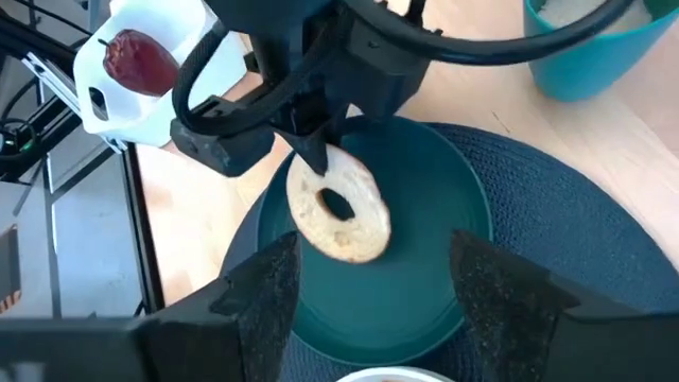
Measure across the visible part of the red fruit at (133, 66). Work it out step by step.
Physical size: about 6.6 cm
Edges: (120, 84), (154, 39)
Size in pixels = sqrt((154 - 120)^2 + (84 - 39)^2) = 56 px
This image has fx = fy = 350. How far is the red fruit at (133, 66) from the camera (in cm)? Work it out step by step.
Depth = focal length * physical size / size in pixels = 350 * 6.6 / 56 = 41.2 cm
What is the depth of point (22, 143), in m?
0.581
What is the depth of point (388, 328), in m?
0.268
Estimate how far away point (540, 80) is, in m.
0.249
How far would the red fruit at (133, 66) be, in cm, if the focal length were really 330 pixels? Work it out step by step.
Depth = focal length * physical size / size in pixels = 330 * 6.6 / 56 = 38.9 cm
